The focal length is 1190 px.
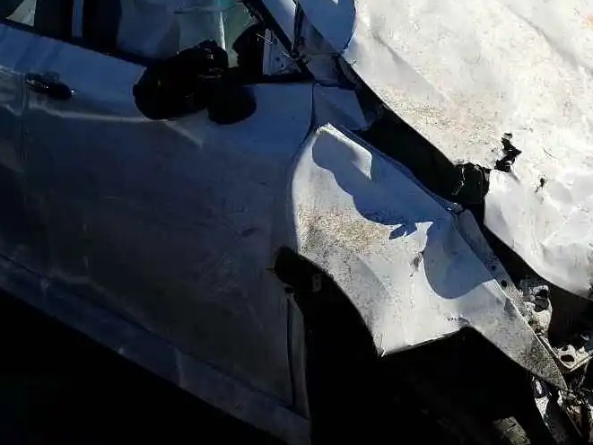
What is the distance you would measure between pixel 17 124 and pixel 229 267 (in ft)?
4.11

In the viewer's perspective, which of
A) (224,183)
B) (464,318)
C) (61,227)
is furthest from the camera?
(61,227)

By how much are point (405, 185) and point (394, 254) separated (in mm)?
188

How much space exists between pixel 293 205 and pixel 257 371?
70 cm

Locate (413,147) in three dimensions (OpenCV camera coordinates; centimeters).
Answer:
(27, -18, 279)

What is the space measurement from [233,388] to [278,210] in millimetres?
727

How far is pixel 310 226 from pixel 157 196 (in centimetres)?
88

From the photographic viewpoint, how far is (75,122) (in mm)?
3815

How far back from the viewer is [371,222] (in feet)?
8.72

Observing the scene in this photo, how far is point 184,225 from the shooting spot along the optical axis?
11.1ft

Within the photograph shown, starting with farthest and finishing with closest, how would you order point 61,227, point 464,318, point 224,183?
point 61,227 → point 224,183 → point 464,318

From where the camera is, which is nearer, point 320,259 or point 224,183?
point 320,259

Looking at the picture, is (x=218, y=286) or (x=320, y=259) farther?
(x=218, y=286)

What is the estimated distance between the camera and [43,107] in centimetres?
397

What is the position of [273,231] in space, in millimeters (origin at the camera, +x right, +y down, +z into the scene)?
(-55, 20, 2946)

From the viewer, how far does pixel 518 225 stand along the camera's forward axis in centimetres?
260

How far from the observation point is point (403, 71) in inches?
115

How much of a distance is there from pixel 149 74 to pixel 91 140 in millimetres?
492

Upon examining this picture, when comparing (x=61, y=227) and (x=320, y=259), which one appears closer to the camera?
(x=320, y=259)

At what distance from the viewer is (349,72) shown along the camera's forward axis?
298cm

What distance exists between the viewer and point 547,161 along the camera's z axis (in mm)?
2778

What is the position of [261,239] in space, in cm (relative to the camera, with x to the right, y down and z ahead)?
(-9, 4, 311)

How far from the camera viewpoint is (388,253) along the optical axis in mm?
2602
